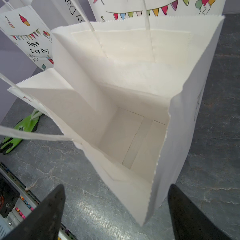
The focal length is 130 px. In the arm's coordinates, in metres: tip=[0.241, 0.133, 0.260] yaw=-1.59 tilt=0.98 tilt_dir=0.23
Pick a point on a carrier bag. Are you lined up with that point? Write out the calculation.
Carrier bag: at (129, 72)
Spot straight below the gripper: (154, 191)
Error right in the image ≈ 0.002 m
Error up in the image ≈ 0.154 m
Image right, in the arm's axes = (cos(yaw), sin(yaw)) = (cos(-1.59), sin(-1.59)) = (-0.019, -1.000)
Image up, in the arm's axes = (-sin(yaw), cos(yaw)) = (1.000, -0.019)
Move = error right · image right + error up · image up = 0.002 · (-0.019, -1.000) + 0.154 · (1.000, -0.019) = (0.154, -0.005) m
New position = tip + move = (0.241, 0.133) + (0.154, -0.005) = (0.395, 0.128) m
Length of the move = √(0.154² + (-0.005)²) = 0.154 m
Lined up (within 0.02 m)? 0.154 ≥ 0.02, so no
